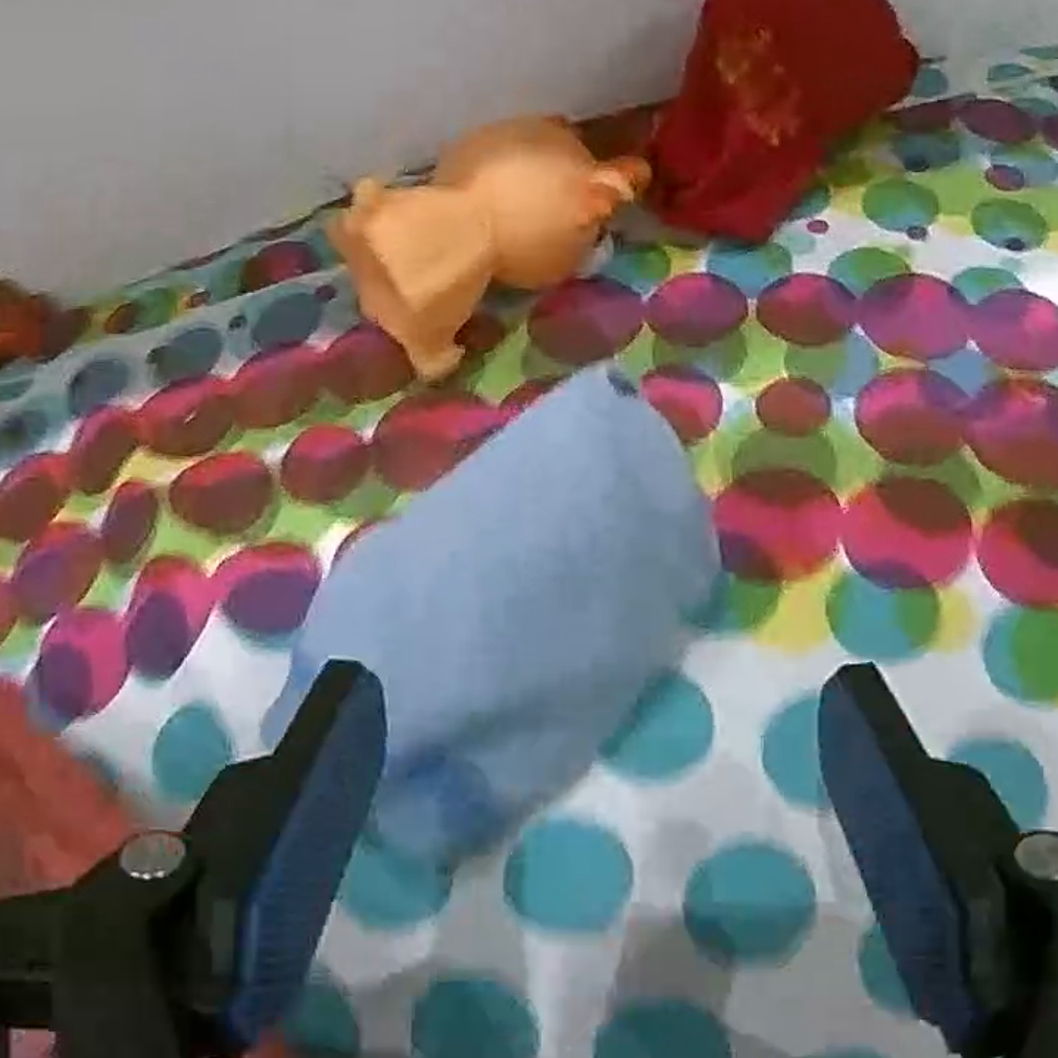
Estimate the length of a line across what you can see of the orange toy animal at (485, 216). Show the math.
True size ≈ 4.5 cm
Edge pixels: (440, 159), (545, 290)
Size in pixels = sqrt((545 - 440)^2 + (290 - 159)^2) = 168 px
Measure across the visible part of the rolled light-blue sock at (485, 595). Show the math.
True size ≈ 5.9 cm
Edge pixels: (392, 516), (628, 718)
Size in pixels = sqrt((628 - 392)^2 + (718 - 516)^2) = 311 px
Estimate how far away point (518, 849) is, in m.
0.161
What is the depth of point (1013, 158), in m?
0.266
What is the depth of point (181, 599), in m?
0.202
